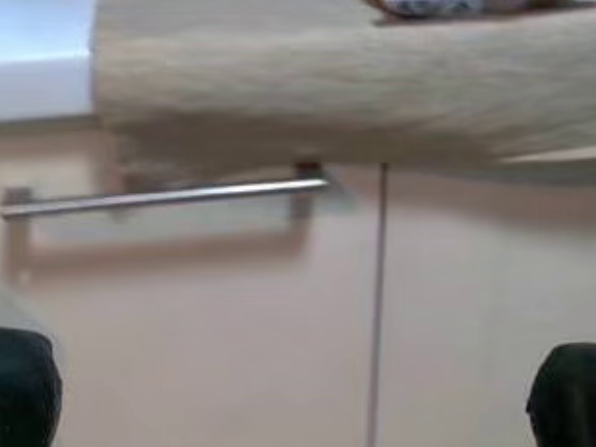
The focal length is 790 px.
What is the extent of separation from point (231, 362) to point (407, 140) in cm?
20.9

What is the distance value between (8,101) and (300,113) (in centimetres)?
16.9

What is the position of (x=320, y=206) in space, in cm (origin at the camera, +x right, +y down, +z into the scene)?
(1.4, -1.1, 52.3)

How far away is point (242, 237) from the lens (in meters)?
0.52

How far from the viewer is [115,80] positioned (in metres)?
0.44

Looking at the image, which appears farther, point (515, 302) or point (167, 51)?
point (515, 302)

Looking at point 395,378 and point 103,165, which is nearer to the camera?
point 103,165

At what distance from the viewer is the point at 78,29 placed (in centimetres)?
50.2

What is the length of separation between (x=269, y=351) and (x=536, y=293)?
0.20 metres

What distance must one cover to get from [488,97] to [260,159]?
5.43 inches

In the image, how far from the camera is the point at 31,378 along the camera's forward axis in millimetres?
90

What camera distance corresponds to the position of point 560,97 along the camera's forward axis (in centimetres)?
48.2

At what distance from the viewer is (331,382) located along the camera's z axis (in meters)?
0.59

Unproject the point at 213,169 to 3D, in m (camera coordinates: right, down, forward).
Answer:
(-0.053, -0.033, 0.488)

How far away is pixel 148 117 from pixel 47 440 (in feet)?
1.20

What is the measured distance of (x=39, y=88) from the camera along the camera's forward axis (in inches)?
17.67

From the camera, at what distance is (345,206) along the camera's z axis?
52.6 cm

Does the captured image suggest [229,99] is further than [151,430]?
No

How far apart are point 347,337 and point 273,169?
150 millimetres

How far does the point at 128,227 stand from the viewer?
1.667ft

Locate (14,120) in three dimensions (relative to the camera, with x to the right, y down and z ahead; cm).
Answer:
(-16.9, -6.1, 46.2)
